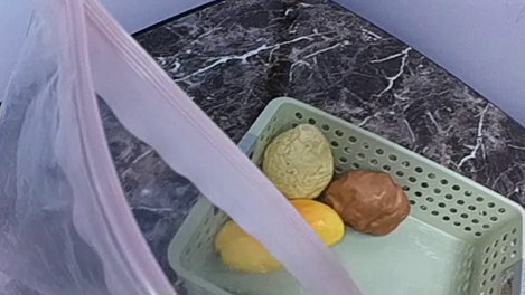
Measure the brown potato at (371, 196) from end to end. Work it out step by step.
Real size ≈ 6.0 cm
Edges: (346, 222), (390, 178)
Apparent size = √((390 − 346)² + (222 − 178)²) = 62 px
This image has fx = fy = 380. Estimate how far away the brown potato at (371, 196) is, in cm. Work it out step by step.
Depth = focal length × real size ÷ apparent size = 380 × 6.0 ÷ 62 = 36.8 cm
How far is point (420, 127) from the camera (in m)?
0.514
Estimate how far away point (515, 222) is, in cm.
34.0
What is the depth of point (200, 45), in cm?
54.8
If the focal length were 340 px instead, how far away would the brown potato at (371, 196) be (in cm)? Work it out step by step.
Depth = focal length × real size ÷ apparent size = 340 × 6.0 ÷ 62 = 32.9 cm
